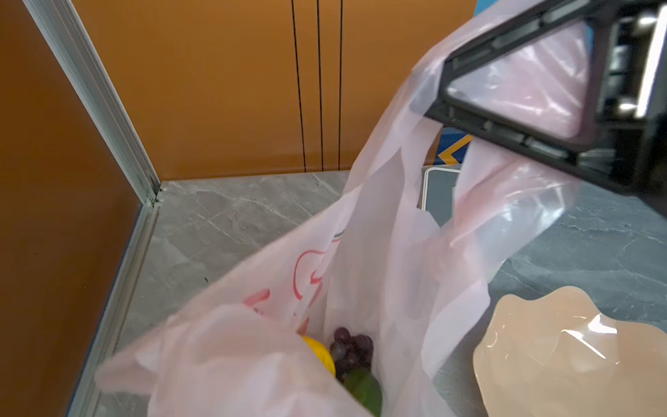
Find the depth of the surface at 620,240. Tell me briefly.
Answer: Roughly 61.5 centimetres.
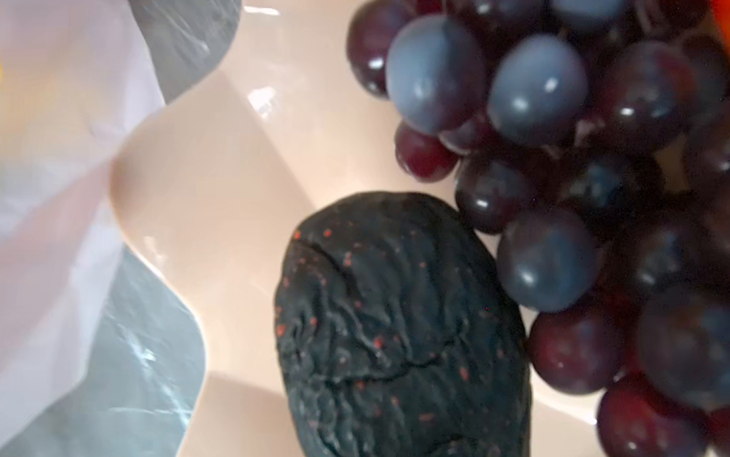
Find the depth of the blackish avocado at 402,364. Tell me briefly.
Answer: Roughly 8.2 centimetres.
